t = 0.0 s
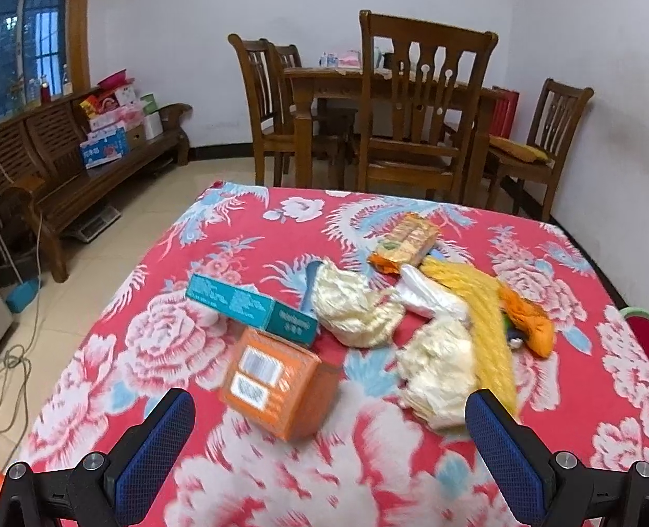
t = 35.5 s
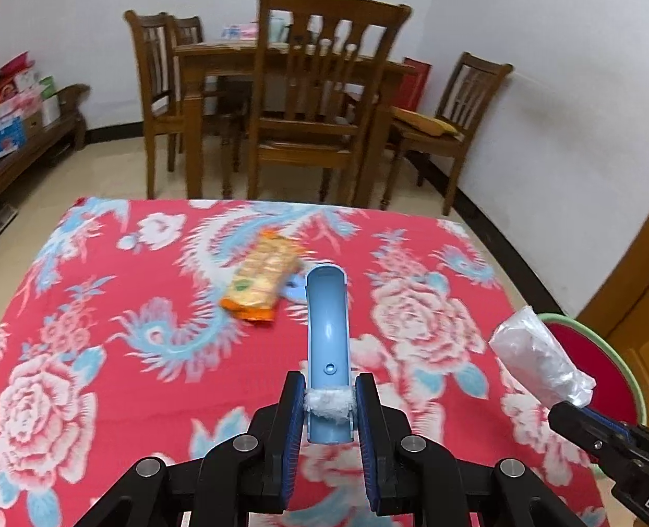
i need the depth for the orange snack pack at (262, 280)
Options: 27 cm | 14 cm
27 cm
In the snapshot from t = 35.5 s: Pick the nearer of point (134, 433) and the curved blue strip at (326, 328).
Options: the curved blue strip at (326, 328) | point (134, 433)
the curved blue strip at (326, 328)
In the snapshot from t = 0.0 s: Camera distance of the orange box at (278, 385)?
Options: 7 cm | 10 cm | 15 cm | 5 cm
15 cm
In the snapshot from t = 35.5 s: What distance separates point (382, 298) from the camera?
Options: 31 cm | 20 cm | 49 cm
31 cm
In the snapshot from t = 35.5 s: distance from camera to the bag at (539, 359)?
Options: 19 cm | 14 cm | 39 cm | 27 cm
14 cm
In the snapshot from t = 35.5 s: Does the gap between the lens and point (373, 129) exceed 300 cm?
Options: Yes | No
No
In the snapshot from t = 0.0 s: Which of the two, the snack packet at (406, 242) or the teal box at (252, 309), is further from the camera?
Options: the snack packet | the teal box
the snack packet
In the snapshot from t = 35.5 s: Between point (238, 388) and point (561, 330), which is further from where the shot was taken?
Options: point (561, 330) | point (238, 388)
point (561, 330)
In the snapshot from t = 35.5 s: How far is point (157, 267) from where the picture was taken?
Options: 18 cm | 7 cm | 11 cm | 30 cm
30 cm
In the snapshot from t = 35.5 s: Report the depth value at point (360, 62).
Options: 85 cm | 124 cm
85 cm
